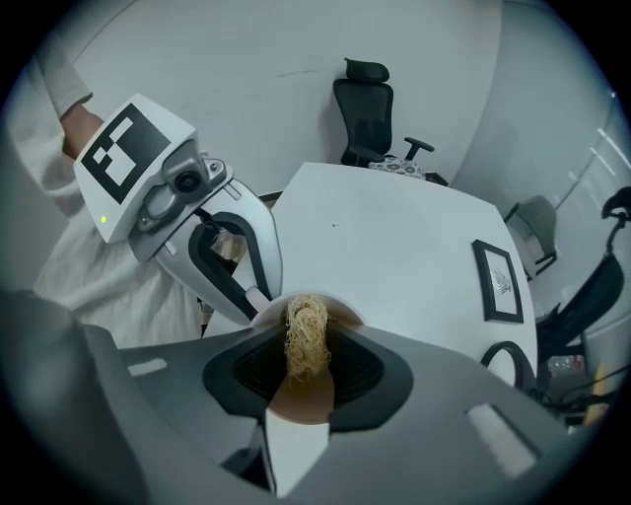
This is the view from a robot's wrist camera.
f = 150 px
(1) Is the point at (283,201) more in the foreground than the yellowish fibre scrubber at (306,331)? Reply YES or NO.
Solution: NO.
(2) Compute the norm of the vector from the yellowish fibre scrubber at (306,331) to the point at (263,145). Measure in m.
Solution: About 1.373m.
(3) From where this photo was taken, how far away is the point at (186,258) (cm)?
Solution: About 9.2cm.
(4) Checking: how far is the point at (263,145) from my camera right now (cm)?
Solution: About 105.1cm.
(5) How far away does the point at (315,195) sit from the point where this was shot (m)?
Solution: About 0.298m.
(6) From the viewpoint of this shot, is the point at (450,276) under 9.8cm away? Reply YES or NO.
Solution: NO.
